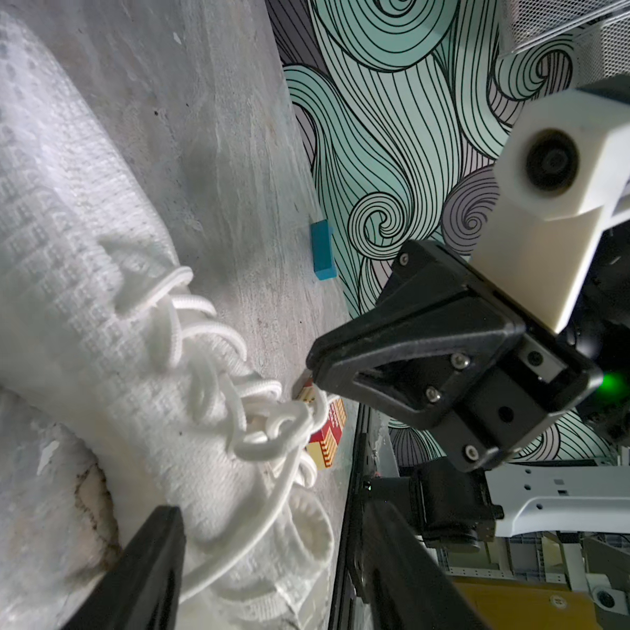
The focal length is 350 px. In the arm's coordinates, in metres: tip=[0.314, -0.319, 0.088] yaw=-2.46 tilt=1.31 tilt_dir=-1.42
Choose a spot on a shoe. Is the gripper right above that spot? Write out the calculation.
Shoe: pixel (40, 256)
Where the gripper would land: (192, 523)
Gap right in the picture ≈ -0.058 m
Gap up in the picture ≈ 0.059 m
Picture right, in the arm's axes = (cos(yaw), sin(yaw)) = (cos(-2.46), sin(-2.46)) = (-0.777, -0.630)
Picture up, in the arm's axes = (-sin(yaw), cos(yaw)) = (0.630, -0.777)
Move = gap right * picture right + gap up * picture up = -0.058 * (-0.777, -0.630) + 0.059 * (0.630, -0.777) = (0.082, -0.009) m
Goal = tip + move = (0.314, -0.319) + (0.082, -0.009) = (0.396, -0.328) m
Length of the move = sqrt(0.082^2 + (-0.009)^2) = 0.082 m
Lined up (within 0.02 m)? 0.082 >= 0.02, so no
